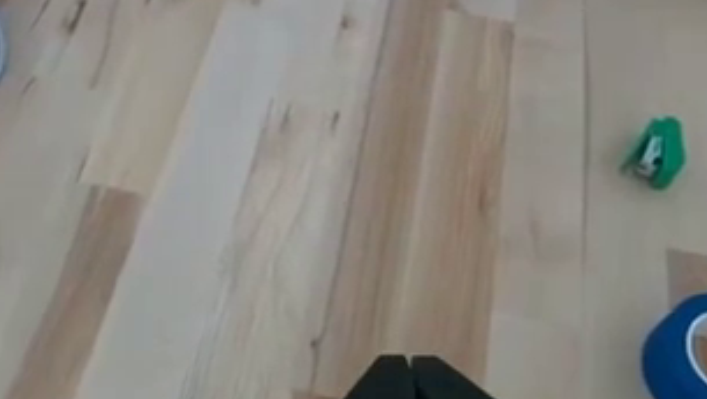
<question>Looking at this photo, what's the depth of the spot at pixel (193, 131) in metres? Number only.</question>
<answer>0.403</answer>
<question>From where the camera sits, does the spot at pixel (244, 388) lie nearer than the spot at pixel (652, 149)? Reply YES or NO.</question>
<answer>YES.</answer>
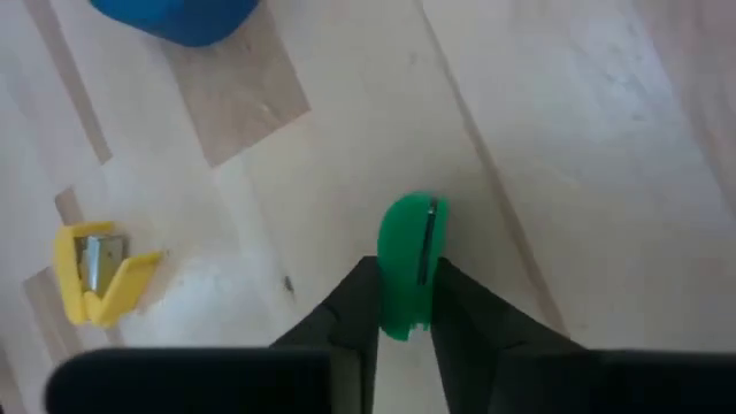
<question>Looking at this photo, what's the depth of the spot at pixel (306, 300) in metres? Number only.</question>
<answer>0.125</answer>
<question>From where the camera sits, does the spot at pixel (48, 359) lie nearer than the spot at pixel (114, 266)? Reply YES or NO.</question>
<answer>NO.</answer>
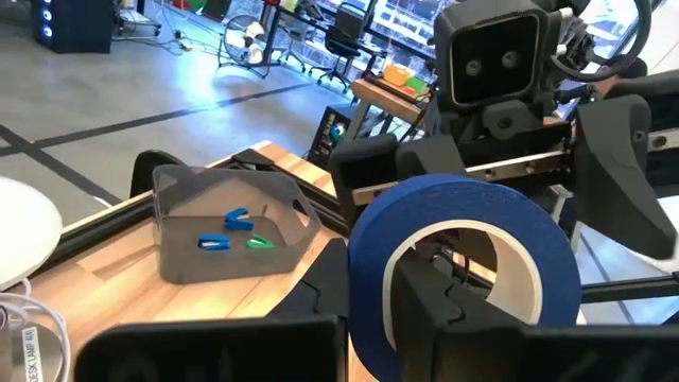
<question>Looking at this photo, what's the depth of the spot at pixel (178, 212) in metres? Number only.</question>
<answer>0.483</answer>
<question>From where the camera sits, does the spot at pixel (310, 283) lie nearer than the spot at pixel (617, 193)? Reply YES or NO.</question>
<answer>YES.</answer>
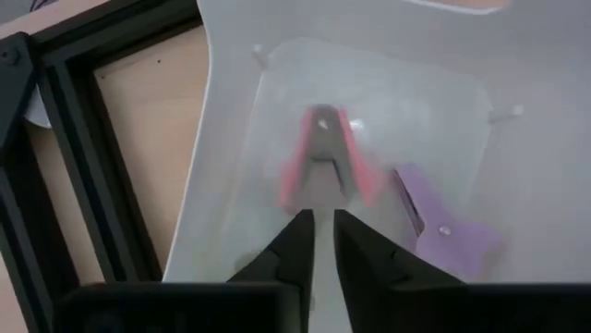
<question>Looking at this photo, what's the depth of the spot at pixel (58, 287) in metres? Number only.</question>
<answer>0.168</answer>
